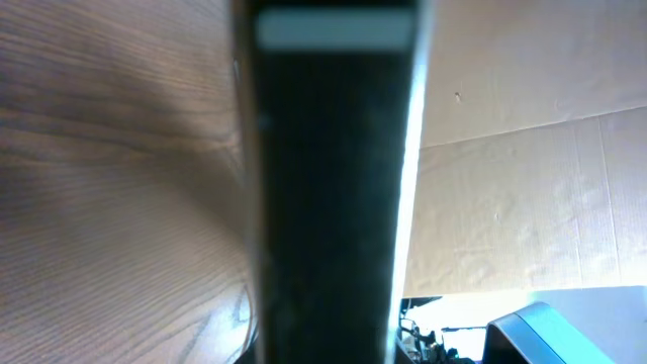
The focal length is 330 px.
Input: Where along the depth axis is the spot at column 15, row 97, counting from the camera? In millimetres, please. Return JSON.
Output: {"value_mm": 220}
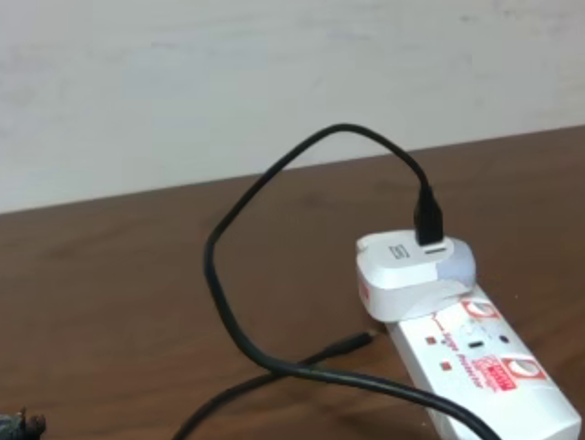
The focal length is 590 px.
Input: Where along the depth axis is the spot at column 203, row 278, counting from the camera? In millimetres, please. Return JSON.
Output: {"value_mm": 454}
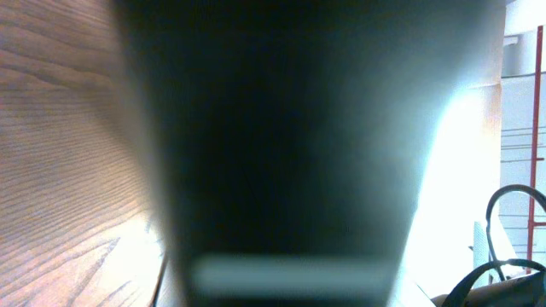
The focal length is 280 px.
Input: Where along the depth axis is the spot at column 156, row 225, counting from the camera? In millimetres, please. Return JSON.
Output: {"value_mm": 431}
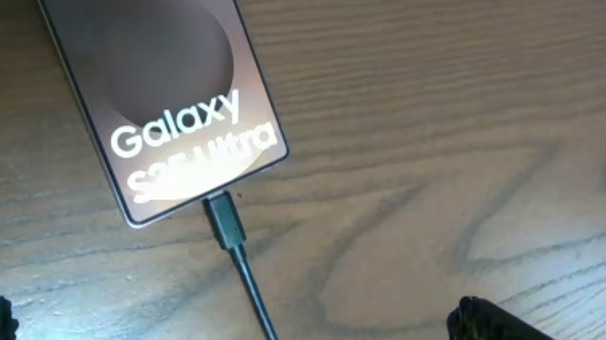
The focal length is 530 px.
Input: Where along the depth axis is the spot at column 410, row 39, counting from the camera? In millimetres, please. Return JSON.
Output: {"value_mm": 284}
